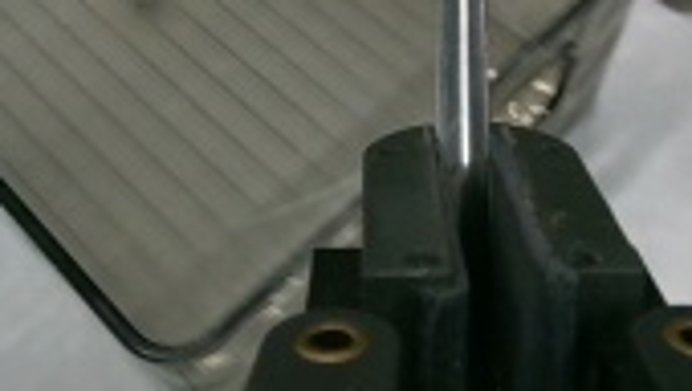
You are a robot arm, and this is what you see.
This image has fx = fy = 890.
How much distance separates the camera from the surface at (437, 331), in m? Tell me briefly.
From where the picture was taken, the surface at (437, 331) is about 0.077 metres away.
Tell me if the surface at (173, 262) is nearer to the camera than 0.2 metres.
No.
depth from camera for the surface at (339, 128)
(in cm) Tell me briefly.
From where the picture was taken, the surface at (339, 128) is about 26.2 centimetres away.
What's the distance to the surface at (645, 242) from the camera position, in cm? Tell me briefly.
The surface at (645, 242) appears at a camera distance of 24.3 centimetres.
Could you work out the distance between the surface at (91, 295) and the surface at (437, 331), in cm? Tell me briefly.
The distance of the surface at (91, 295) from the surface at (437, 331) is about 9.9 centimetres.
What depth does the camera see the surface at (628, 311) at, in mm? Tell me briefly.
The surface at (628, 311) is at a depth of 74 millimetres.
